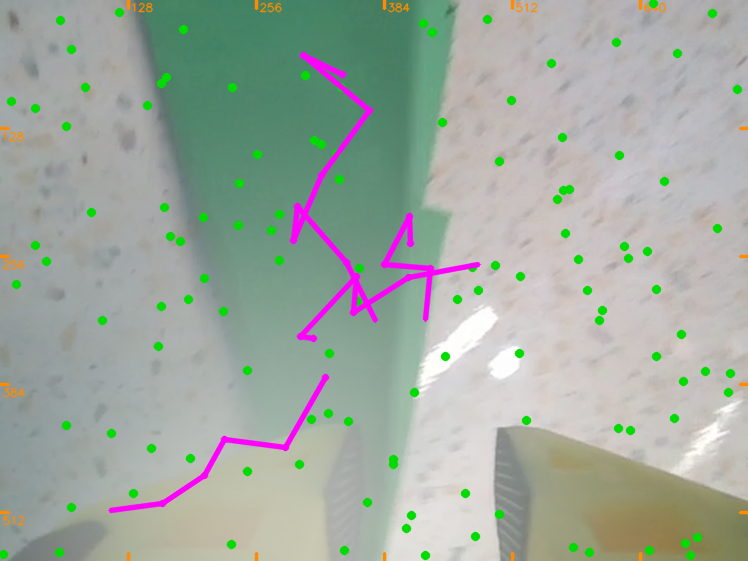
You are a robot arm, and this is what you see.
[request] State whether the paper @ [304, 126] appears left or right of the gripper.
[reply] left
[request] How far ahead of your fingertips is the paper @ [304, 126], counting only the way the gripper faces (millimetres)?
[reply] 33 mm
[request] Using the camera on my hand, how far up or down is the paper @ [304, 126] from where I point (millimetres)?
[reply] 39 mm up
